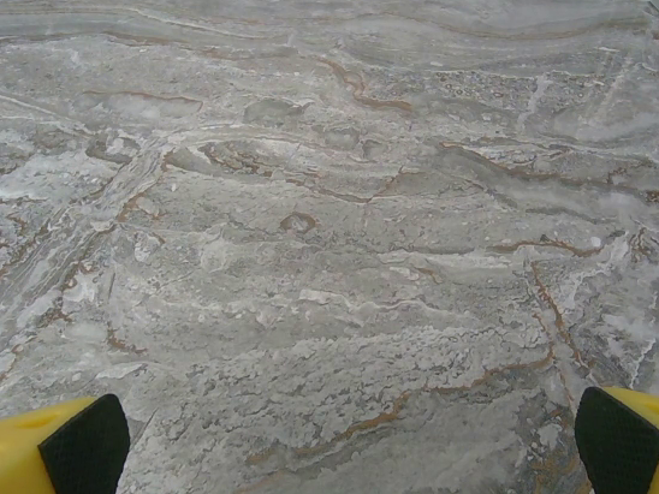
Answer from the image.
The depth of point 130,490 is 14 cm.
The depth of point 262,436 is 15 cm.
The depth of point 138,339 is 17 cm.
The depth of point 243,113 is 24 cm.
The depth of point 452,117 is 24 cm.
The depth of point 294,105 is 25 cm.
